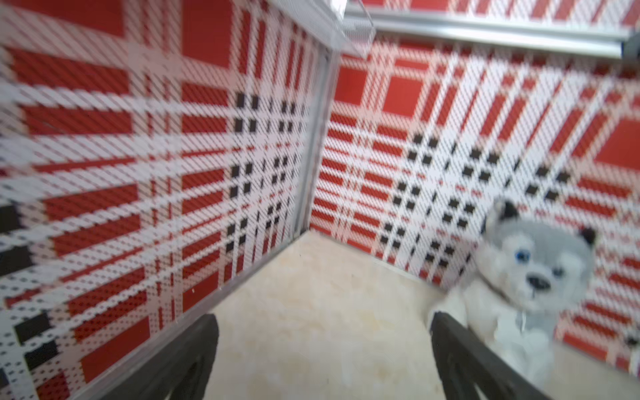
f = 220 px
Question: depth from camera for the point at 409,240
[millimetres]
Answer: 542 mm.

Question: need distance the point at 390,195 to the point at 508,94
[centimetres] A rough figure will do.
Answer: 27 cm.

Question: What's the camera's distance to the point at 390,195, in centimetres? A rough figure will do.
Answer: 53 cm.

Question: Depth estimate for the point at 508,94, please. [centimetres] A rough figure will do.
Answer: 39 cm.

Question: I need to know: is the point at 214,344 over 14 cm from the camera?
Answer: No.

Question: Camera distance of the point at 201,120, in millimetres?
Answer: 281 mm.

